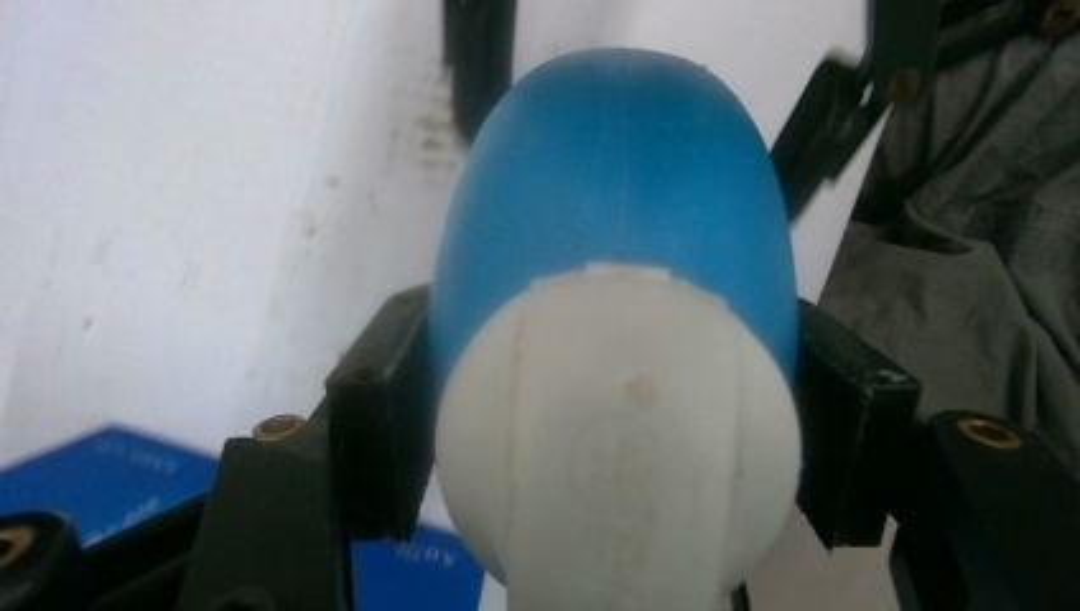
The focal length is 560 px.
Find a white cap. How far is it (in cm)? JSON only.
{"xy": [617, 451], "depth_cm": 5.6}
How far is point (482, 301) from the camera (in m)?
0.076
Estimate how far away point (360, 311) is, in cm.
32.6
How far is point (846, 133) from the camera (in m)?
0.122
